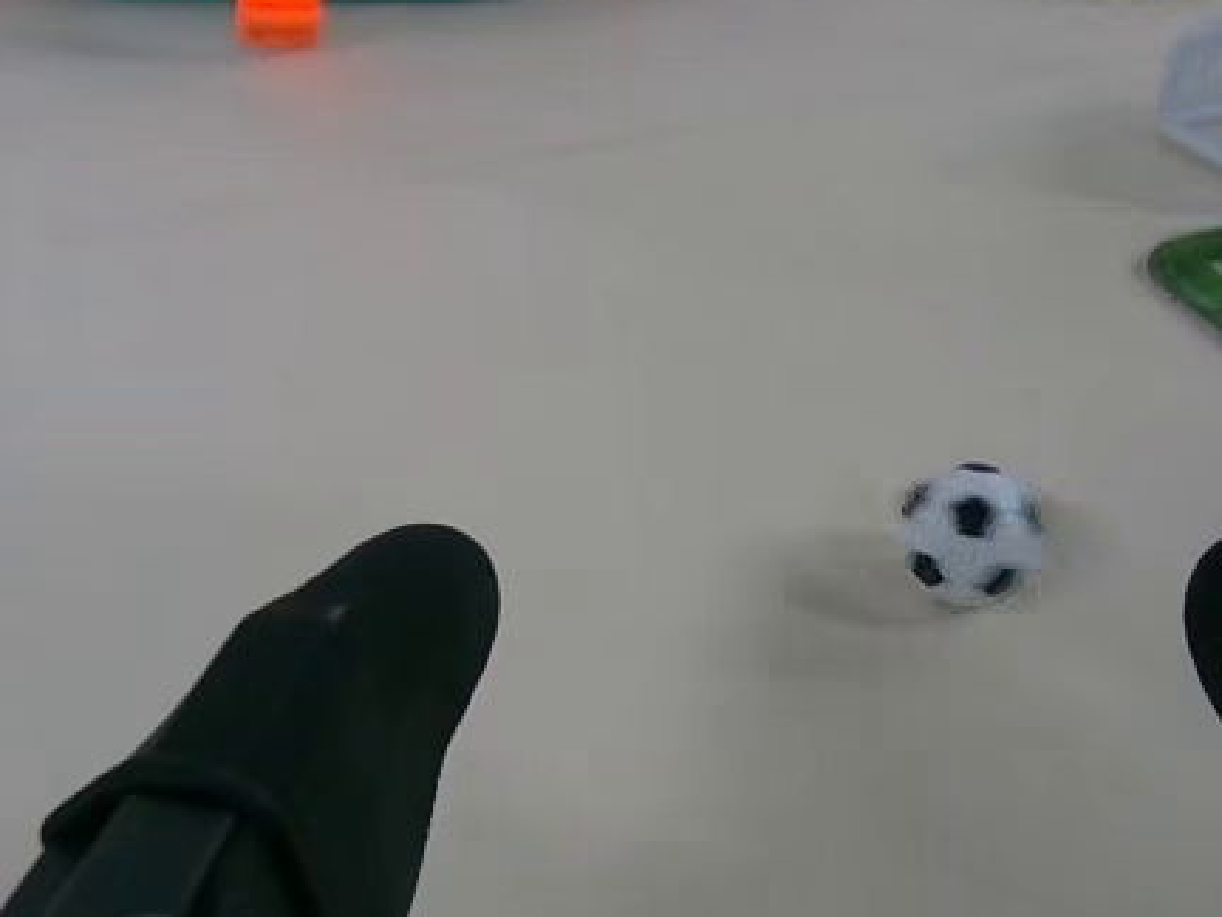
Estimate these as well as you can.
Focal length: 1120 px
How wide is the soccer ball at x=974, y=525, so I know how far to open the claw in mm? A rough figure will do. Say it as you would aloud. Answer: Twenty-one millimetres
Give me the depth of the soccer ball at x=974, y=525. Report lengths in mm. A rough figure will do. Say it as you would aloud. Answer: One hundred seventy-four millimetres
